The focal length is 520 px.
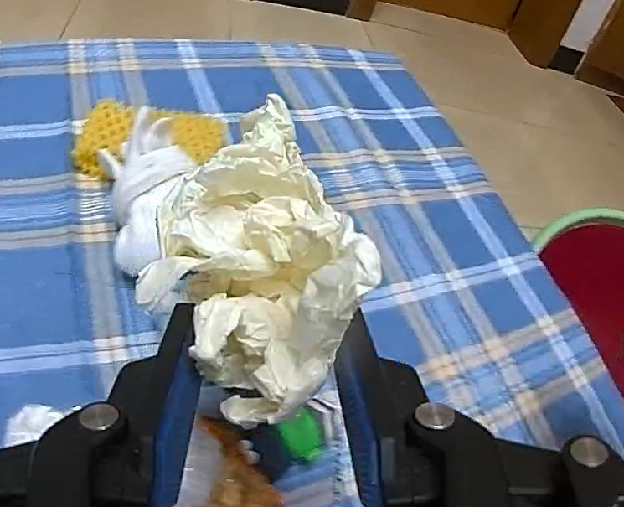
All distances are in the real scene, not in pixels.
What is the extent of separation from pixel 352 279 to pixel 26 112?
27.2 centimetres

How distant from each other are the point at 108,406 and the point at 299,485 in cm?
14.2

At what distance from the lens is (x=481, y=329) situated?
0.904ft

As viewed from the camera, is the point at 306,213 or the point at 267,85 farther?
the point at 267,85

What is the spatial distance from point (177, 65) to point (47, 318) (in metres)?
0.222

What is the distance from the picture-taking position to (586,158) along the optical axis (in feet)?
5.343

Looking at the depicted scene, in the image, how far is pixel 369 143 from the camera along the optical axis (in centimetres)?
35.3

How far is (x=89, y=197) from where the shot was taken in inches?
10.11

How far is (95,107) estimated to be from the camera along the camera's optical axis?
0.301 m

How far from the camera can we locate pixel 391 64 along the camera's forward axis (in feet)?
1.450

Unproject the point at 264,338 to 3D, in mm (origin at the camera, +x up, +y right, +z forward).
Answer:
(-18, -10, 106)

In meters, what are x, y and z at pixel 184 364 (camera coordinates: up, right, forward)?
(-0.023, -0.025, 0.100)

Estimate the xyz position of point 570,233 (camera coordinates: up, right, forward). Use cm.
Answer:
(1.2, 22.7, 41.2)

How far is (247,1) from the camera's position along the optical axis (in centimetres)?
163.1

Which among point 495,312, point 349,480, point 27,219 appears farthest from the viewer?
point 495,312

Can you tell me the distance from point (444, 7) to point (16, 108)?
6.944 feet

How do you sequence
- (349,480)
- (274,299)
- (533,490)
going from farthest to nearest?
(349,480), (274,299), (533,490)

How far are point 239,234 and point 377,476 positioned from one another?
0.063 meters

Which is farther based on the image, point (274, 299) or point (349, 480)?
point (349, 480)

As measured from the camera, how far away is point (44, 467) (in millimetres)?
65

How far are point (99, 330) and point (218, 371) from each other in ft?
0.431

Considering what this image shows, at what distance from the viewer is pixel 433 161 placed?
362mm

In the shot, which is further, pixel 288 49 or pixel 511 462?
pixel 288 49
